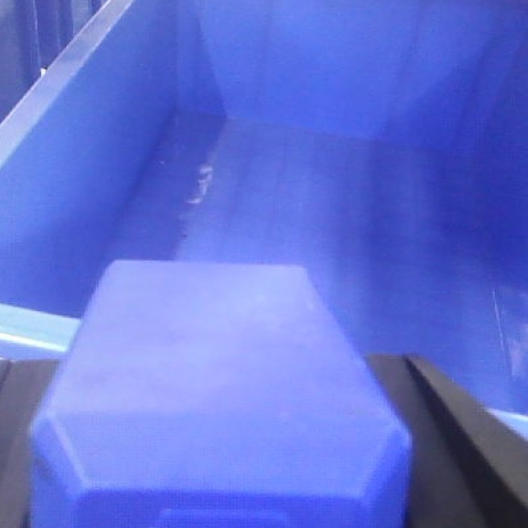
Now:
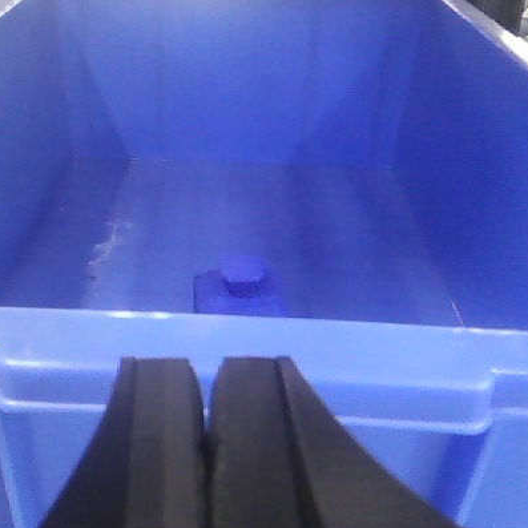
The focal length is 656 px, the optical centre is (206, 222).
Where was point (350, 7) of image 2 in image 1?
[457, 4]
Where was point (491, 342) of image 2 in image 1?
hidden
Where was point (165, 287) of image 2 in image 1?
[244, 255]
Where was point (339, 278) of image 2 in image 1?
[398, 267]
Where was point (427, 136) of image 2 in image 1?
[507, 142]
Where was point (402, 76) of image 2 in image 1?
[497, 75]
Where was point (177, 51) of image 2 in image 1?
[284, 25]
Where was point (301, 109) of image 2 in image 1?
[393, 93]
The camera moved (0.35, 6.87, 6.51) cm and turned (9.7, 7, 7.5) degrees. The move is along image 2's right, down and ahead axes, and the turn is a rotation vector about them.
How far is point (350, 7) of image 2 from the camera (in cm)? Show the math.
Same point in image 1: (457, 4)
Lens distortion: small
Corrected for the turn = (457, 4) rotated by (-9.7, -7, -7.5) degrees = (339, 104)
Parallax in y = 104 - 7 = 97 px
Pixels from centre = 104 - 222 = -118 px
Depth = (focal length × move down - pixels from centre × move ahead) / parallax = (656 × 6.87 - (-118) × 6.51) / 97 = (4506.72 - (-768.18)) / 97 = 5274.9 / 97 = 54.4 cm
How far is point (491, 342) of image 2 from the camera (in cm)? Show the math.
Same point in image 1: hidden, so can't triangulate
Depth ≈ 17.1 cm
